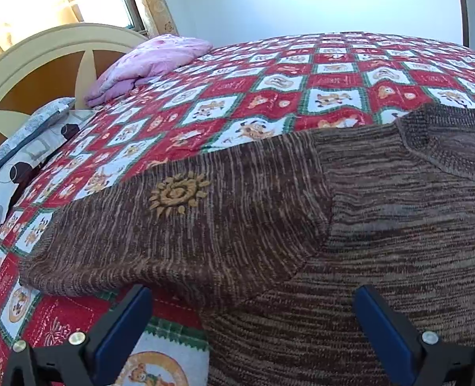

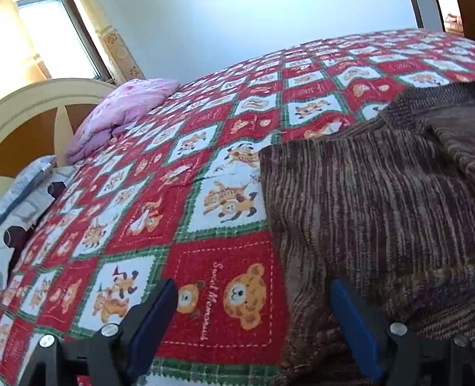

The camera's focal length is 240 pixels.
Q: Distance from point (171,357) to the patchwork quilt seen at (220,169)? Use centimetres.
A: 18.9
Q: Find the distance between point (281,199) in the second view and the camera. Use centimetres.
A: 16.9
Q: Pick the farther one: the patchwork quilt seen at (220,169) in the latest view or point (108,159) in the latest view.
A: point (108,159) in the latest view
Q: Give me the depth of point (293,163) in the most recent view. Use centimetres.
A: 19.2
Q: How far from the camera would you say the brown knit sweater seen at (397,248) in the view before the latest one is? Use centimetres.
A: 10.7
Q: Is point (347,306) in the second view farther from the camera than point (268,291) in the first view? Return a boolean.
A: false
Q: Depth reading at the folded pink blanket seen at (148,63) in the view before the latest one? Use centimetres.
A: 85.2
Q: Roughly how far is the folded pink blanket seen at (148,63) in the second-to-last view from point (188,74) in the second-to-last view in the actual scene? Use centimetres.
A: 30.0
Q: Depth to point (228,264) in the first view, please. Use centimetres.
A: 13.5
